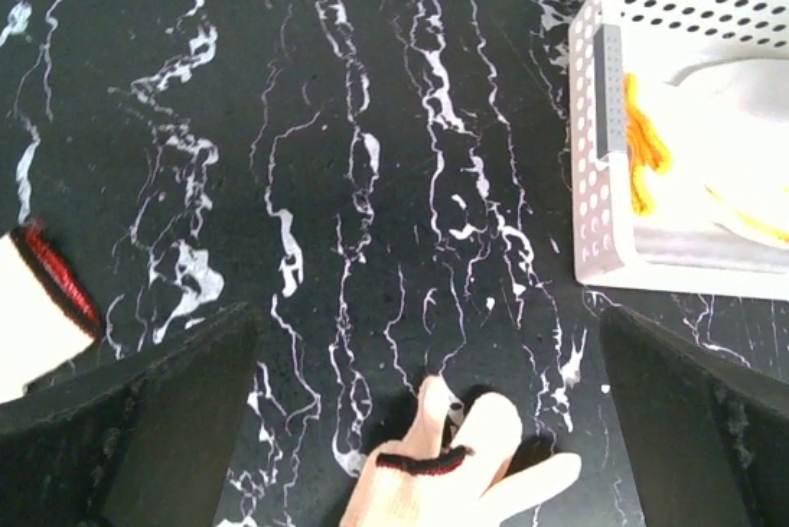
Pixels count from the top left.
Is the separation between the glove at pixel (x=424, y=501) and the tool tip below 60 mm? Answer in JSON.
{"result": false}
